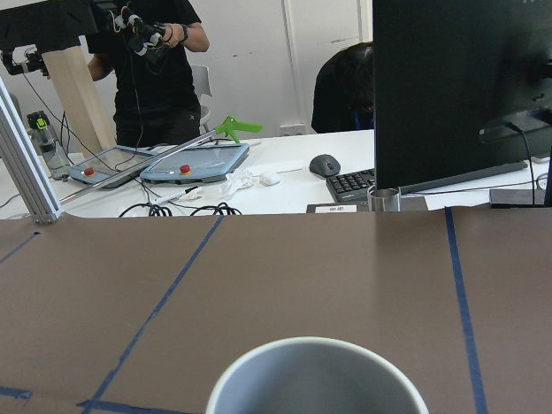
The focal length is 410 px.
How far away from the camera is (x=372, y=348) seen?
1.481 ft

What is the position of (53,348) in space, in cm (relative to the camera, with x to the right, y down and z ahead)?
(-29.7, 18.8, 54.8)

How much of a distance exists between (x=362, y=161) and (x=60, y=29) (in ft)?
3.480

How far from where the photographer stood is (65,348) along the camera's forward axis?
543 mm

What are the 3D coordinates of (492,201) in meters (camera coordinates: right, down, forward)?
(0.426, -0.011, 0.803)

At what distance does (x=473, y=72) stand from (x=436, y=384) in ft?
1.483

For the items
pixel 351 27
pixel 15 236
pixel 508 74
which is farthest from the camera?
pixel 351 27

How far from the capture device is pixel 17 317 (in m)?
0.622

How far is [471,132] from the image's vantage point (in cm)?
66.1

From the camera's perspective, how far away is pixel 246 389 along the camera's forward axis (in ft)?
0.522

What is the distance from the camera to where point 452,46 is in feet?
1.921

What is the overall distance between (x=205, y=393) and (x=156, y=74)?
62.08 inches

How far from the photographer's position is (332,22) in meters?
2.349

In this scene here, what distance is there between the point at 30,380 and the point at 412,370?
452 millimetres

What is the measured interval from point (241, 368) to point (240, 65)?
2.570 meters

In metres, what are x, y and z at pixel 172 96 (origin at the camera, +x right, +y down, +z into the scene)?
(-0.452, -0.484, 1.800)

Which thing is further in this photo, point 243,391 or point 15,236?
point 15,236

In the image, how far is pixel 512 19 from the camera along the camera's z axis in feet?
1.906

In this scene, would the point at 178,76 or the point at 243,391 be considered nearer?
the point at 243,391

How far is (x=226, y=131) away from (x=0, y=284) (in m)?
0.788

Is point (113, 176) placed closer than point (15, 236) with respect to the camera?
No

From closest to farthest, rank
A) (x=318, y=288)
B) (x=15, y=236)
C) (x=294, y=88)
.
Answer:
(x=318, y=288)
(x=15, y=236)
(x=294, y=88)

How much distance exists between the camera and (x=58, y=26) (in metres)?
1.325
